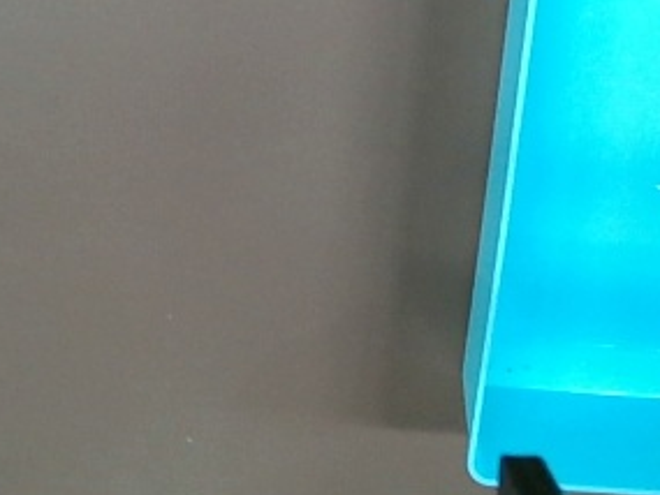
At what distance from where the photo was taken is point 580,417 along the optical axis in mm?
604

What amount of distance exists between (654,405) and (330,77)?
1.024 ft

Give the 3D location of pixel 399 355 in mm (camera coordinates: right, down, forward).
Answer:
(47, 72, 629)

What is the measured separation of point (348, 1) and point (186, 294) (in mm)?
226

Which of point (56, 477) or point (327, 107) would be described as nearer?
point (327, 107)

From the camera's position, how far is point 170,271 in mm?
609

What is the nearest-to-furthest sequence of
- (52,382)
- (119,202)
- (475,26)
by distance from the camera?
(475,26) < (119,202) < (52,382)

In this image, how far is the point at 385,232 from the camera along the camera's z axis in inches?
23.52

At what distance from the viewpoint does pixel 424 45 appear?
553 millimetres

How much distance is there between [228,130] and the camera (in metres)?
0.574

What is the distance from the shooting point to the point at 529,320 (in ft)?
2.021

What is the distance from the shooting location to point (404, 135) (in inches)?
22.60

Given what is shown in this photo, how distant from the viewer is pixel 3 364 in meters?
0.635

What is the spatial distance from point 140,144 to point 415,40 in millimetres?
190

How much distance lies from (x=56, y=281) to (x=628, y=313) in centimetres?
38.7

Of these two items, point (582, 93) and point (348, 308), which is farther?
point (348, 308)

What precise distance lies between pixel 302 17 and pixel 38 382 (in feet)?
1.044

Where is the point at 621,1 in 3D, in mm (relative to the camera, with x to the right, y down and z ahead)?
(179, -152, 541)

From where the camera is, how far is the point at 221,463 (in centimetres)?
66.2

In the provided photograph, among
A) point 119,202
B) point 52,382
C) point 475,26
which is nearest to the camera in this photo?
point 475,26

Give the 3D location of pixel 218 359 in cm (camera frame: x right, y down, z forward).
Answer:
(-7.8, 7.6, 63.2)

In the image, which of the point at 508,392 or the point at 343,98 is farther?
the point at 508,392

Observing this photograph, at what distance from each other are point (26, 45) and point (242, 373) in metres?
0.265
